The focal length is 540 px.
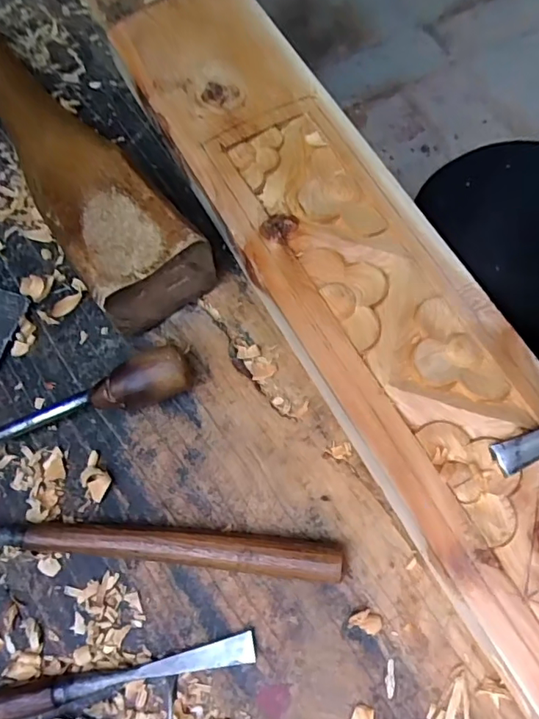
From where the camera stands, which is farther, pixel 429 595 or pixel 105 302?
pixel 105 302

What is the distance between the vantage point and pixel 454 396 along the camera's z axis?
0.262 meters

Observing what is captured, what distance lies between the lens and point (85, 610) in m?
0.258

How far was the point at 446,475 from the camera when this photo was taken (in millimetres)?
244

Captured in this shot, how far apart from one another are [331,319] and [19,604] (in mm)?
215

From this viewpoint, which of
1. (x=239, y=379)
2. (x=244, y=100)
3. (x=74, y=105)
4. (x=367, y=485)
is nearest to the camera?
(x=367, y=485)

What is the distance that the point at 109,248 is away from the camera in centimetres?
29.0

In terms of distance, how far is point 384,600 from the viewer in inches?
9.90

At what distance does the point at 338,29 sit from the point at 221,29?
90.3 centimetres

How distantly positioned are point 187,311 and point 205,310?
0.010m

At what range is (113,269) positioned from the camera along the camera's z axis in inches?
11.08

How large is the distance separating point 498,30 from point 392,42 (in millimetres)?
192

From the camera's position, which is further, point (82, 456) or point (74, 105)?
point (74, 105)

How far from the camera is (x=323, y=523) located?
0.268m

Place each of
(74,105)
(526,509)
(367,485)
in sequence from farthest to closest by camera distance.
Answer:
1. (74,105)
2. (367,485)
3. (526,509)

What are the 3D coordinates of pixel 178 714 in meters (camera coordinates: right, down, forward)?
(-0.042, 0.164, 0.235)

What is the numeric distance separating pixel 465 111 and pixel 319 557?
3.139ft

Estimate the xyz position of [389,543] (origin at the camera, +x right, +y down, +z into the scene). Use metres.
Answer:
(0.060, 0.092, 0.262)

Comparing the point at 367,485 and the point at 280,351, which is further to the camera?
the point at 280,351

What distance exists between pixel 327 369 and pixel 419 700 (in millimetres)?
161

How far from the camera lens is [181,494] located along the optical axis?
0.278m

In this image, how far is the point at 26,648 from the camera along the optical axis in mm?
252

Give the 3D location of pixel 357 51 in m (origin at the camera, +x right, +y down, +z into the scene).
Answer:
(0.162, -0.563, 1.060)
